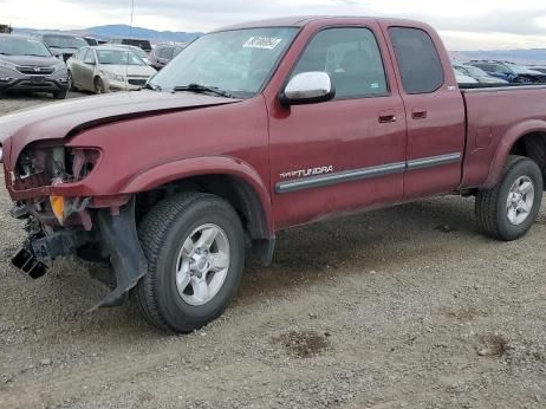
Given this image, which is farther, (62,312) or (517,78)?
(517,78)

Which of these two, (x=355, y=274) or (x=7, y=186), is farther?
(x=355, y=274)

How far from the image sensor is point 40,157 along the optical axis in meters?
3.76

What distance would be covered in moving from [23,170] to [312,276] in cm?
225

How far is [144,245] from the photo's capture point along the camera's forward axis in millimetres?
3744

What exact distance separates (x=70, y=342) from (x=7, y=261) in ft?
4.96

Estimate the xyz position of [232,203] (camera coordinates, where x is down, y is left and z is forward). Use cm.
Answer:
(0, 27, 433)

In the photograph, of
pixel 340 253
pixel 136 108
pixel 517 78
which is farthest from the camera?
pixel 517 78

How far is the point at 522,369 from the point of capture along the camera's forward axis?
12.2 feet

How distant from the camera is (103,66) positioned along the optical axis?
58.1ft

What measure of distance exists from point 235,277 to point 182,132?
0.98 metres

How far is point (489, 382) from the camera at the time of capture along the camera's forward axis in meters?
3.55

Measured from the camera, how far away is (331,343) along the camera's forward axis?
3.96 metres

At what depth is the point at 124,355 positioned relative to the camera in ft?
12.3

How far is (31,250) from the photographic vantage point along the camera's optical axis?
4012 millimetres

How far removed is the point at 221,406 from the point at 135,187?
3.96 feet

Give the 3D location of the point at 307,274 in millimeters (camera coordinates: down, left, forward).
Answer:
(536, -266, 5090)

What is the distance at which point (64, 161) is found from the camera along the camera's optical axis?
3715mm

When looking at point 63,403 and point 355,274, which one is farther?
point 355,274

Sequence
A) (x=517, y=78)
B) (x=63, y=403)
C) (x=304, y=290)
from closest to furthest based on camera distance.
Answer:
1. (x=63, y=403)
2. (x=304, y=290)
3. (x=517, y=78)

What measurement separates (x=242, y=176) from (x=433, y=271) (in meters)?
2.06

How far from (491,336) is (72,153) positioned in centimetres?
272

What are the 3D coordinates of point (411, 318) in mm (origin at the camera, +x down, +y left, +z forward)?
(742, -904, 4349)
